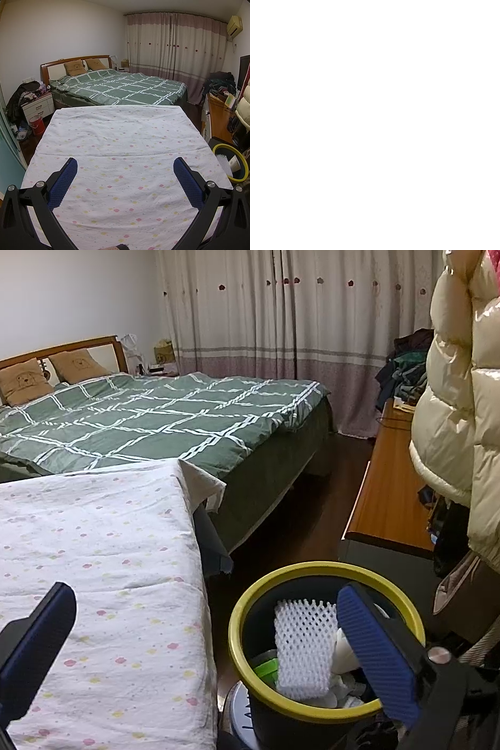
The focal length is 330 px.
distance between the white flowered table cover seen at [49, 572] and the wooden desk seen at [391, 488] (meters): 0.88
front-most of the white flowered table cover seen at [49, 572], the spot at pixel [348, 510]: white flowered table cover seen at [49, 572]
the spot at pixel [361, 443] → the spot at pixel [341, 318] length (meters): 1.15
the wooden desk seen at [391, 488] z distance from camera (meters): 0.91
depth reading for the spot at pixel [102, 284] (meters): 2.55
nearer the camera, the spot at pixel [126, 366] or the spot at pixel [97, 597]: spot at pixel [97, 597]
